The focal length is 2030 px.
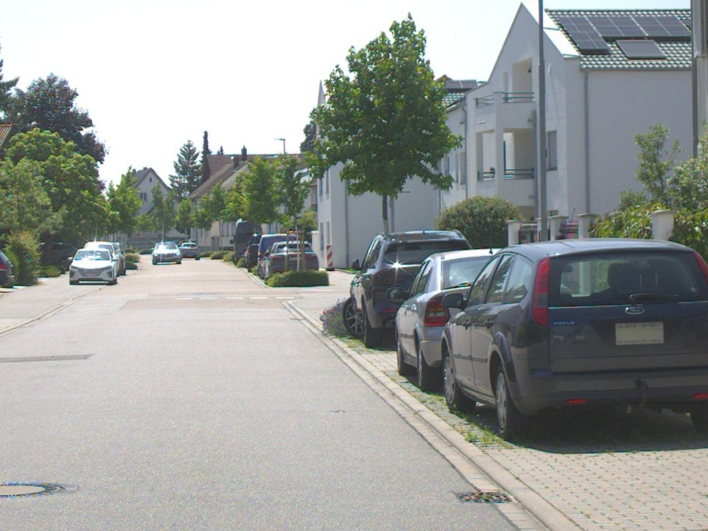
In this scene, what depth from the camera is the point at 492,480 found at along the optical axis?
13.9 m

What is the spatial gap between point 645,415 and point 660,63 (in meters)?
59.4

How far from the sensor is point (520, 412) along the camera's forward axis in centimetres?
1527

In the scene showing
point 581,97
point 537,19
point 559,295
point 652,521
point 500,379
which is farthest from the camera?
point 537,19

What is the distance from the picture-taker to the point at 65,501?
12.6m

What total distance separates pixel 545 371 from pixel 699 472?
1.48 meters

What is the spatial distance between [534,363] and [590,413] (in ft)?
1.87

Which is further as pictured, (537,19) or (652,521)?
(537,19)

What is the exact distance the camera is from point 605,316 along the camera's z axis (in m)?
14.8

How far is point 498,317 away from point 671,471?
120 inches

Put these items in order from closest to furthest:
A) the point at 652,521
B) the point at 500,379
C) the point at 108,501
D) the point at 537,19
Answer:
1. the point at 652,521
2. the point at 108,501
3. the point at 500,379
4. the point at 537,19

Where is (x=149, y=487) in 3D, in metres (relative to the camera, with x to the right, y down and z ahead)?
(-1.33, 1.44, 13.21)

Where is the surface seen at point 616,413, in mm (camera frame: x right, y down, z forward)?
(1885, 1059, 14676)

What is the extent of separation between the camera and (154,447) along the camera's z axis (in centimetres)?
1595

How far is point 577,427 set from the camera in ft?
50.5

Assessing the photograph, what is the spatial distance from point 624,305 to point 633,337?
1.89 m

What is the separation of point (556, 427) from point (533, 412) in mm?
553

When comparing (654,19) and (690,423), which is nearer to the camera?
(690,423)

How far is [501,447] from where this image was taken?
15.9 metres

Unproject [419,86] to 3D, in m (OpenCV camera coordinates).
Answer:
(1.12, -3.02, 34.68)

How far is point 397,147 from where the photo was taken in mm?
35103

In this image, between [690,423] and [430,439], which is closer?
[690,423]

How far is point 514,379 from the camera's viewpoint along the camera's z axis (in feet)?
52.0
